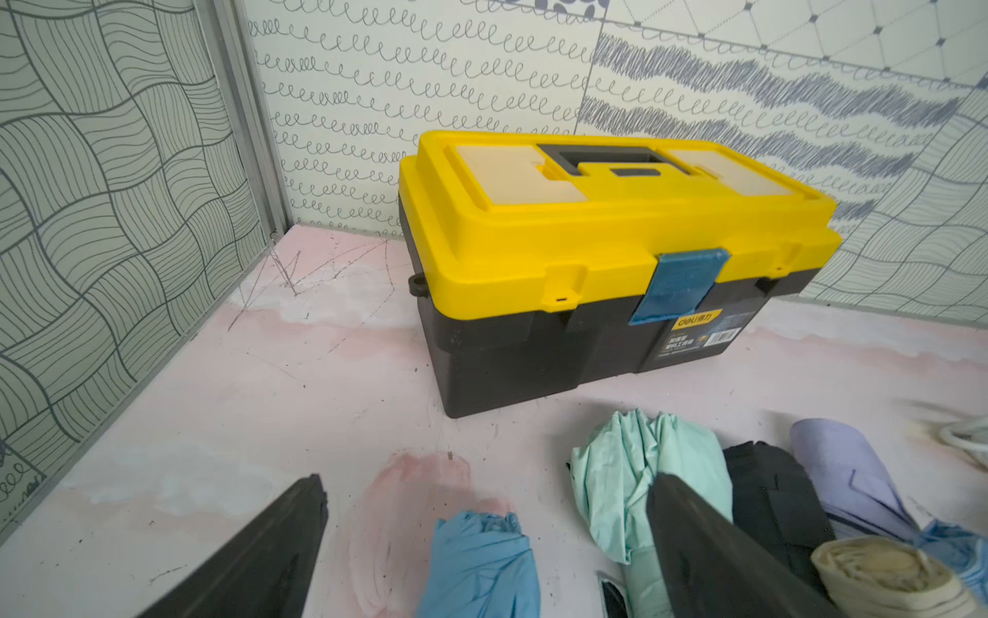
**Question:** If the hand keeps moving straight where it points, how far until the fingertips are level with the light blue umbrella at [481, 562]? Tell me briefly.
**Answer:** Around 44 mm to go.

**Question:** Please state the horizontal and vertical adjustment that aligns the gripper's axis with the light blue umbrella at [481, 562]. Tell me briefly.
**Answer:** Approximately 3 mm left and 112 mm down.

